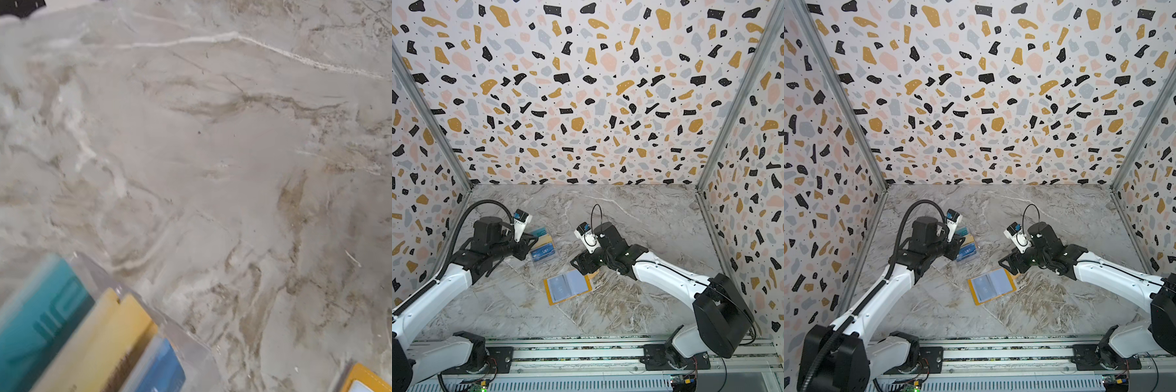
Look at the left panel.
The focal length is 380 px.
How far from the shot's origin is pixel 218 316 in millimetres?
278

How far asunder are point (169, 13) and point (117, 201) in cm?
26.1

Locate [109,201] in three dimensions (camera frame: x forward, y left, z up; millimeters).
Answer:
(325, 74, -7)

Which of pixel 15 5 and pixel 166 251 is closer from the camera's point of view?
pixel 166 251

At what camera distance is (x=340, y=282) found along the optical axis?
309mm

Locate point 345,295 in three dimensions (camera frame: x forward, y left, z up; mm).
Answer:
(302, -123, -78)

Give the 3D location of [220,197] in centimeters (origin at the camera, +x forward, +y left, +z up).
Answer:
(34.3, -2.1, -0.4)

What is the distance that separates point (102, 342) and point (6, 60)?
0.318 metres

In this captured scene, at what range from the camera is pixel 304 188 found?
362mm

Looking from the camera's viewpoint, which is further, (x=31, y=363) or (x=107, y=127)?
(x=107, y=127)

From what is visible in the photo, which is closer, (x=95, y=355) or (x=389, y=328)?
(x=95, y=355)

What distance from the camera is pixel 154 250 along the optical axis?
304mm

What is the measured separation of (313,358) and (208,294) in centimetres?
9.0

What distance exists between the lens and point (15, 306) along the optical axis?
0.603 feet

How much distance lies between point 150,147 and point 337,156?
0.187 metres

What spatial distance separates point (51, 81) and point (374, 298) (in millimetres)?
356

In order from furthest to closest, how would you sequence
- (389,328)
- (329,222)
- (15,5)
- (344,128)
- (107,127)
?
1. (15,5)
2. (344,128)
3. (107,127)
4. (329,222)
5. (389,328)

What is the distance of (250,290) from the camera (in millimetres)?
294

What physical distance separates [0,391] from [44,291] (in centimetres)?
5.1

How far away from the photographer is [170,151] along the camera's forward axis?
1.201ft

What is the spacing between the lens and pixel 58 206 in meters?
0.316

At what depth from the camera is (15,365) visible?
185 millimetres

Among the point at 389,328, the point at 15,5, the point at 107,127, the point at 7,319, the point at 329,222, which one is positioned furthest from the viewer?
the point at 15,5
